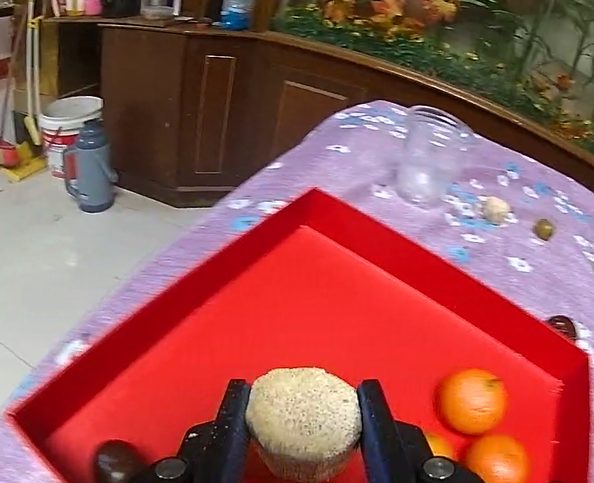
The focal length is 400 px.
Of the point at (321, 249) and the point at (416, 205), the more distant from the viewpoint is the point at (416, 205).
